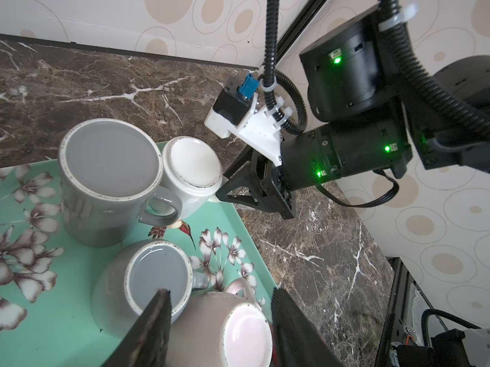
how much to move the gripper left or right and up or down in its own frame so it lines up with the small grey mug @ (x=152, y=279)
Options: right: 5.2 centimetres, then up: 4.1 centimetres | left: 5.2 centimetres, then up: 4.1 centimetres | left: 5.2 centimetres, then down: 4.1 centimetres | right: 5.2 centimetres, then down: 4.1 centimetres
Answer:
left: 5.2 centimetres, then down: 4.1 centimetres
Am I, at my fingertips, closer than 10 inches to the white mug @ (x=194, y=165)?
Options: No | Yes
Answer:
Yes
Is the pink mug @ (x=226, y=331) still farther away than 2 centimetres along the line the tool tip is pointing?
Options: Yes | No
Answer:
Yes
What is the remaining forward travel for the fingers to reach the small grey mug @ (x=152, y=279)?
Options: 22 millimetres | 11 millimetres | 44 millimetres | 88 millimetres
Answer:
44 millimetres
